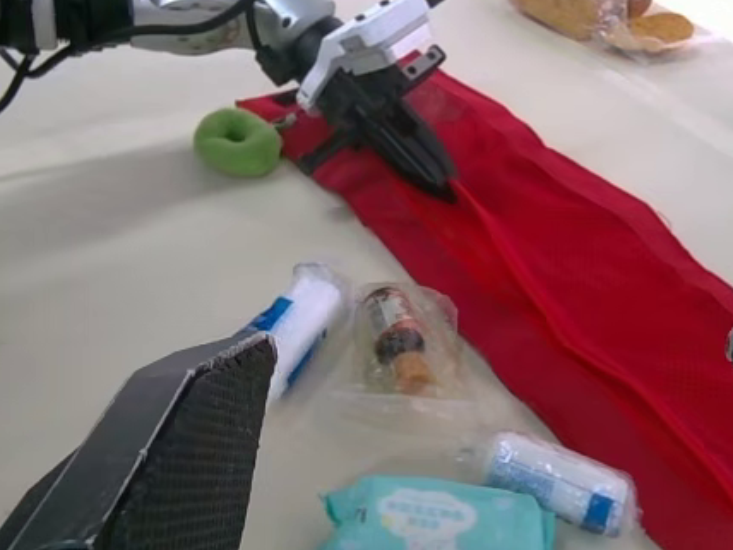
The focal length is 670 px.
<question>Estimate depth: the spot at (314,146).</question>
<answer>The depth is 49.0cm.</answer>
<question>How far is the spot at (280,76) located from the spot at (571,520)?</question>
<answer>Close to 33.2cm.</answer>
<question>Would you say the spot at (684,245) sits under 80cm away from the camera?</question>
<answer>Yep.</answer>
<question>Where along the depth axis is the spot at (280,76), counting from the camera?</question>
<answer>Estimated at 45.7cm.</answer>
